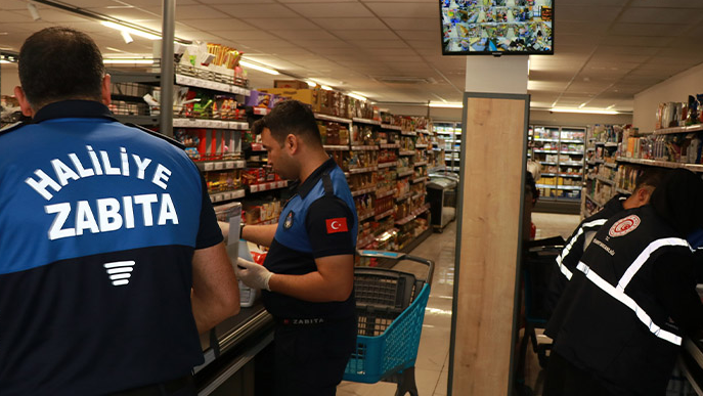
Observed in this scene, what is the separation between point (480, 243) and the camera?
3762 millimetres

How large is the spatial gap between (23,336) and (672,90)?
12.3 meters

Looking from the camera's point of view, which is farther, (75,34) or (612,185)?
(612,185)

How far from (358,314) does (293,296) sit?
32.9 inches

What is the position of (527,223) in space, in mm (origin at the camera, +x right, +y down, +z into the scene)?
(1358, 197, 4734)

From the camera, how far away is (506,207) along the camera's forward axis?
372 centimetres

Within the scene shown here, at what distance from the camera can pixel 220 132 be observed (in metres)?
4.75

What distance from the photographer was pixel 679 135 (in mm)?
7364

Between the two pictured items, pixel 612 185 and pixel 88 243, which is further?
pixel 612 185

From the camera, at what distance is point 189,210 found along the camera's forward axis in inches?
60.5

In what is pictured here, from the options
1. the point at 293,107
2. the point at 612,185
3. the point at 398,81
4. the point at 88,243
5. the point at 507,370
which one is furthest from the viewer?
the point at 398,81

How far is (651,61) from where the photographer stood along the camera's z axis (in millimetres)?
9661

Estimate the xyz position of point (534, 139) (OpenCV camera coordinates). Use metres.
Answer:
(6.09, -1.94, 20.41)

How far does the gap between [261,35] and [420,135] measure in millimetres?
4948

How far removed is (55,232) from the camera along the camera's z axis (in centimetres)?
128

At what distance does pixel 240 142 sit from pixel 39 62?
12.4ft

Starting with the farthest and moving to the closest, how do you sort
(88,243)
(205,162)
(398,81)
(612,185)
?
1. (398,81)
2. (612,185)
3. (205,162)
4. (88,243)

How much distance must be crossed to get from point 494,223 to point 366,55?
7714mm

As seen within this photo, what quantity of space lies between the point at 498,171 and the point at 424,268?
205 inches

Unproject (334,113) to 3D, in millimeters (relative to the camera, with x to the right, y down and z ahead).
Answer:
(-197, -964, 6981)

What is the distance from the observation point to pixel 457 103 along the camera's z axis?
817 inches

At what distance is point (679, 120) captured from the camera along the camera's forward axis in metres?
7.03

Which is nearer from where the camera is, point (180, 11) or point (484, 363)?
point (484, 363)
